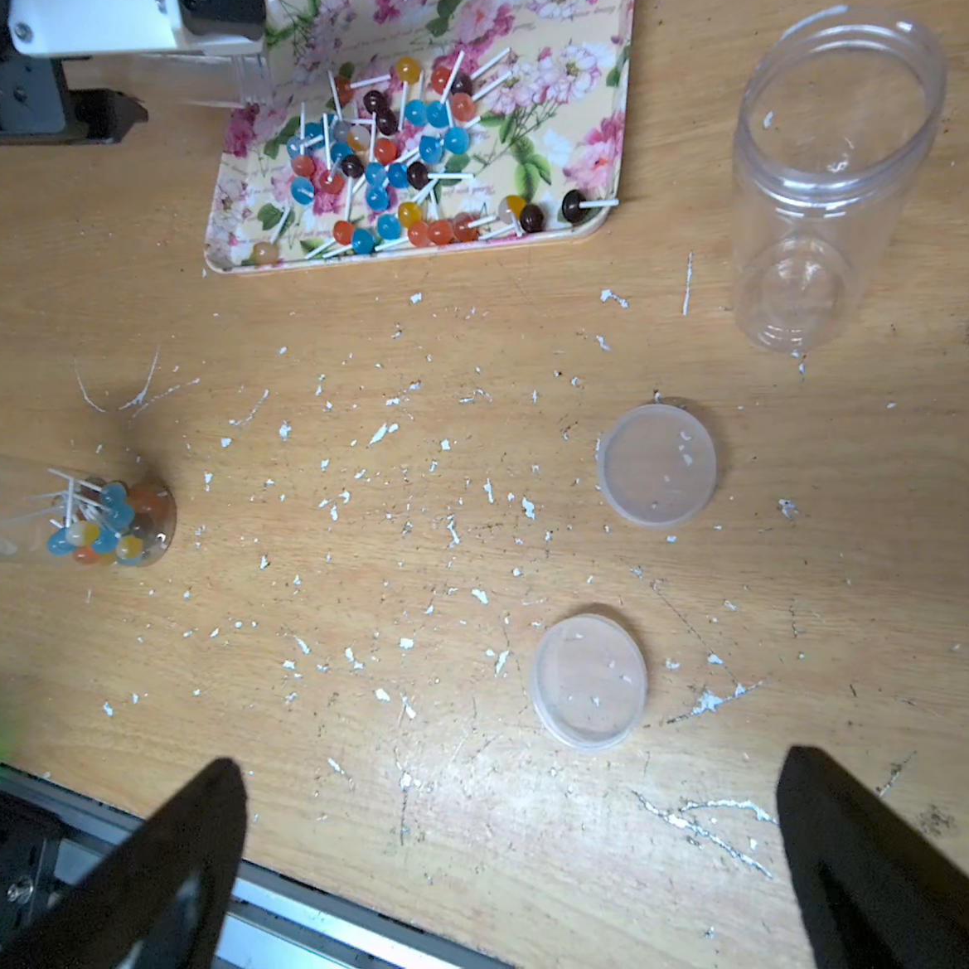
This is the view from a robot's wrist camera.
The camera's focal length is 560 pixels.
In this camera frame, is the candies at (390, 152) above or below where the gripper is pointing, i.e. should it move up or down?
Up.
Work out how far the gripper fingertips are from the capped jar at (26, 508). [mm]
About 343 millimeters.
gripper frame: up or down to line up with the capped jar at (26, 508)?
Down.
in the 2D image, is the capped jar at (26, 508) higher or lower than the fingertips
Higher.
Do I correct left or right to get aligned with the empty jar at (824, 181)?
Right.
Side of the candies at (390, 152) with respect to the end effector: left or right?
Left.
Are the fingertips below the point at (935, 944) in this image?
No.
